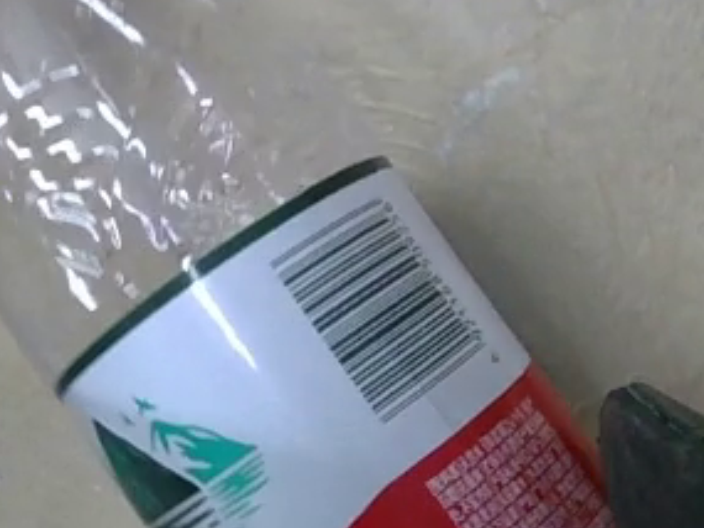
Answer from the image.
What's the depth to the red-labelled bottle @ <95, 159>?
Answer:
around 0.148m
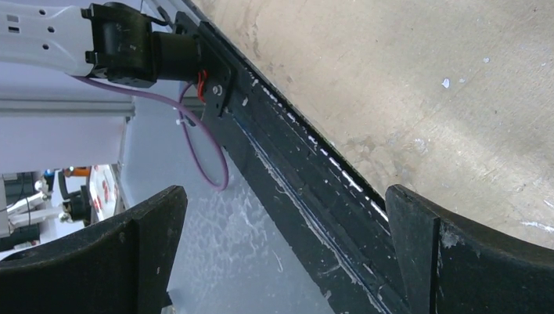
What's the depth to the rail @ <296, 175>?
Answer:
around 0.339m
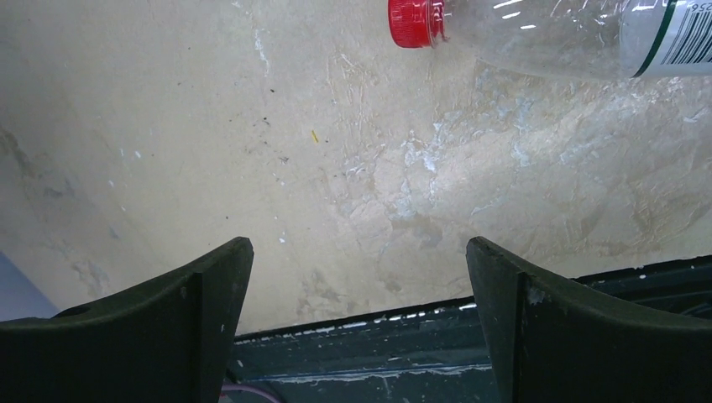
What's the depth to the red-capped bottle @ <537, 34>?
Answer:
around 0.183m
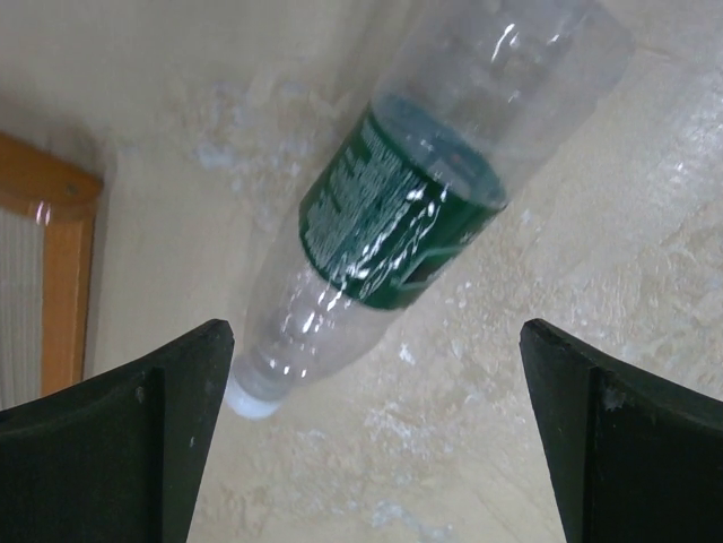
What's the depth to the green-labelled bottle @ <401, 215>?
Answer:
around 0.156m
